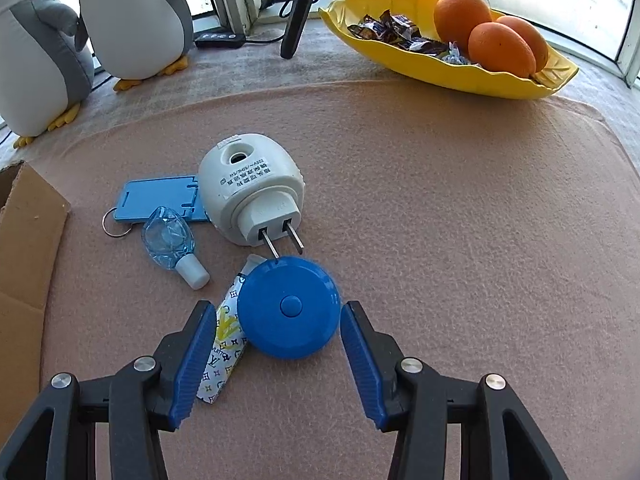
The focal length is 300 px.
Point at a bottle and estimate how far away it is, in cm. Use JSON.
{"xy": [168, 238], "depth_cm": 16.3}
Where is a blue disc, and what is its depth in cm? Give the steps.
Pixel: (288, 305)
Edge pixels: (289, 257), (289, 358)
Span in the image = 358 - 257 = 101 px
Physical span ~ 4.8 cm
Distance = focal length * physical span / span in the image = 300 * 4.8 / 101 = 14.3 cm
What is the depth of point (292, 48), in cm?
26.3
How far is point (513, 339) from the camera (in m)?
0.116
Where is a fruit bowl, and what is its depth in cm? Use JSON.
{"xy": [468, 78], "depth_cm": 16.3}
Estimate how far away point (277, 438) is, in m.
0.117
